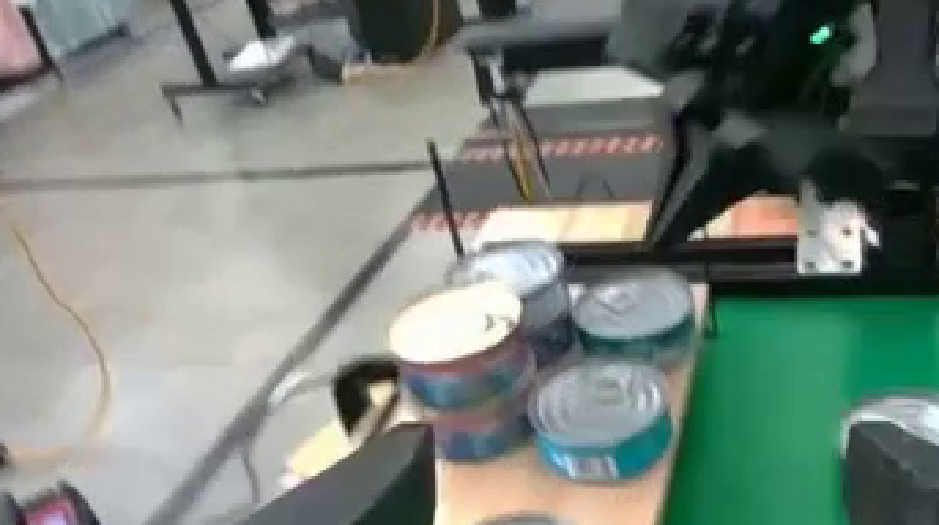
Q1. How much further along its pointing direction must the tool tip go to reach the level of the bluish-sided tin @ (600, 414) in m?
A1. approx. 0.377 metres

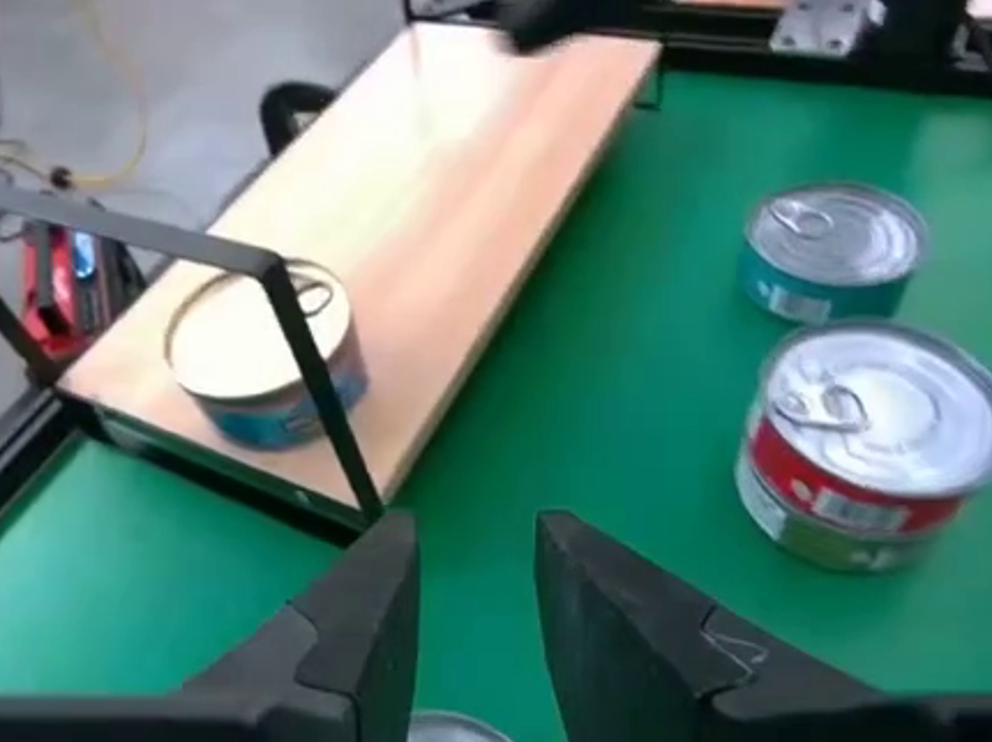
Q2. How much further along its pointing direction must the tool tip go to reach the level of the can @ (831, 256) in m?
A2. approx. 0.284 metres

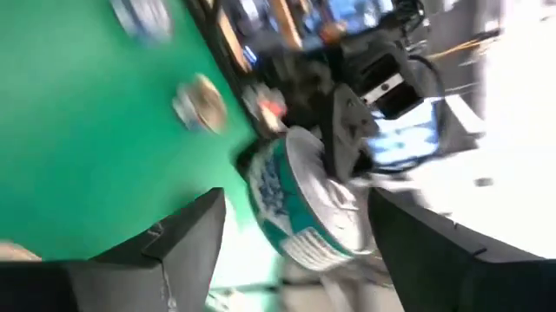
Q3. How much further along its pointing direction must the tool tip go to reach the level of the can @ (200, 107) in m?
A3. approx. 0.337 metres

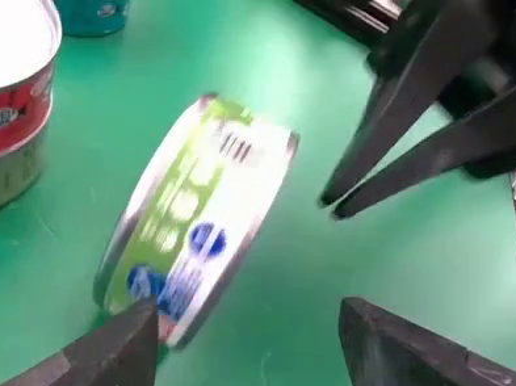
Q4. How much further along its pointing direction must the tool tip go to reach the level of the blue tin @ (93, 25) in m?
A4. approx. 0.183 metres

